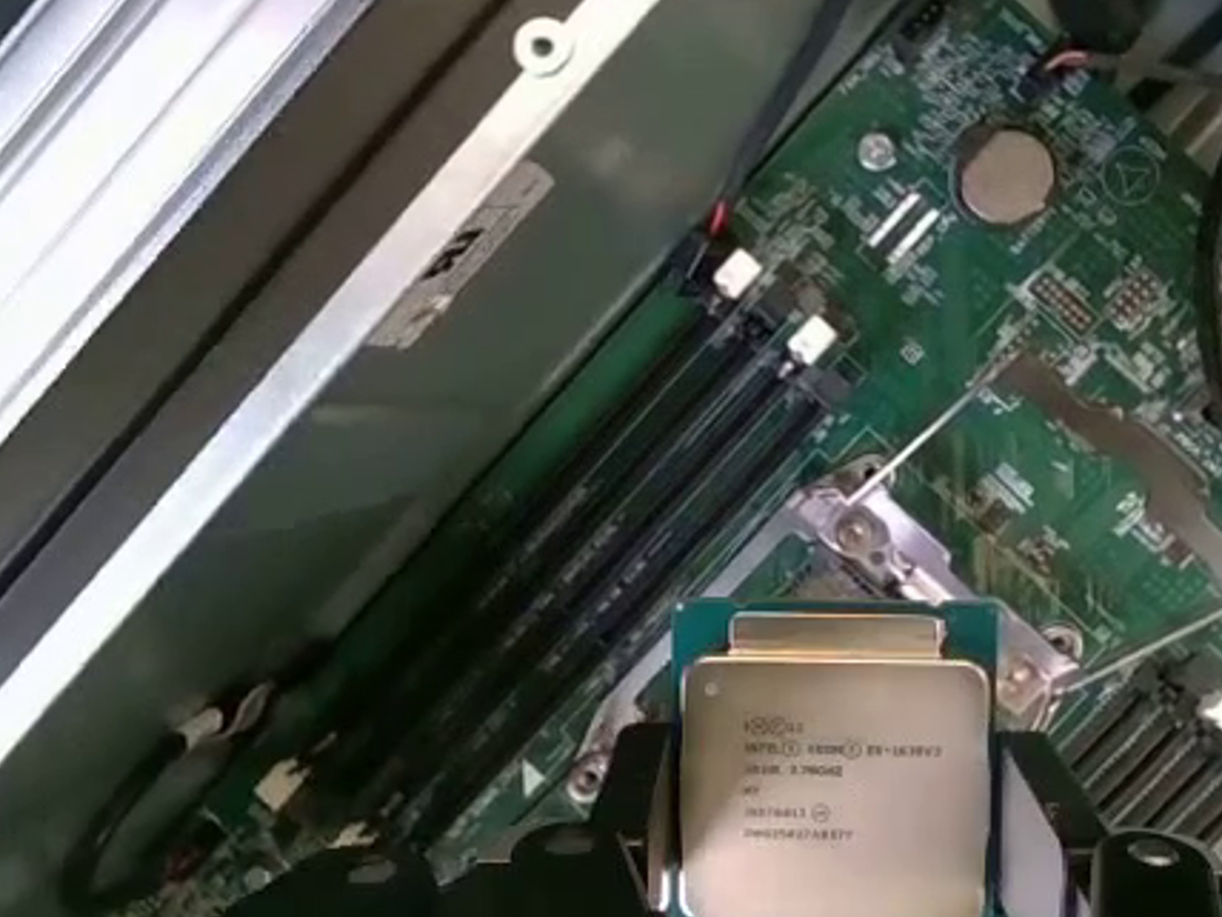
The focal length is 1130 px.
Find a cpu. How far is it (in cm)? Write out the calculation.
Pixel: (835, 789)
Edge pixels: (682, 786), (996, 789)
Size in pixels = √((996 − 682)² + (789 − 786)²) = 314 px
Physical size ≈ 4.0 cm
Depth = focal length × physical size ÷ size in pixels = 1130 × 4.0 ÷ 314 = 14.4 cm
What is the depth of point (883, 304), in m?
0.246
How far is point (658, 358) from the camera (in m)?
0.246
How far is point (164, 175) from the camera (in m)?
0.277
